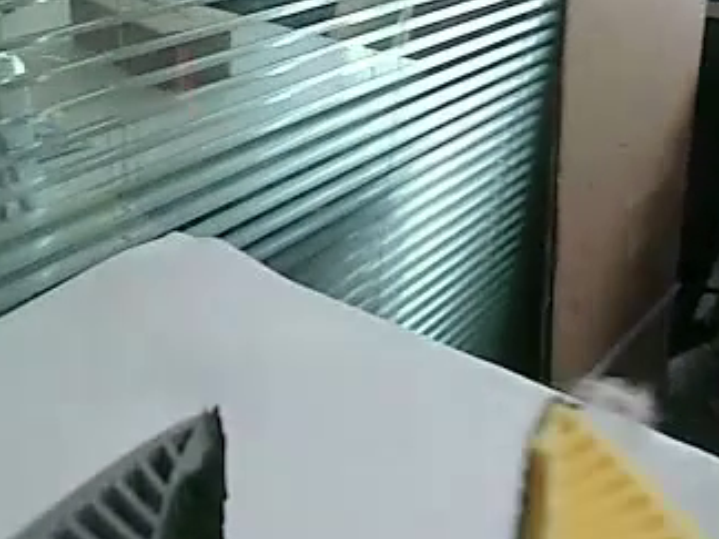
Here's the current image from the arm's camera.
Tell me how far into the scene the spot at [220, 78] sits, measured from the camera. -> around 79.5 cm
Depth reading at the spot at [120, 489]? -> around 10.4 cm
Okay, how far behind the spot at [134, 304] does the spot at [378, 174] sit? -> around 40.5 cm
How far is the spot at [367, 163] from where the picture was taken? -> around 97.7 cm
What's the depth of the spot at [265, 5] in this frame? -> around 79.9 cm
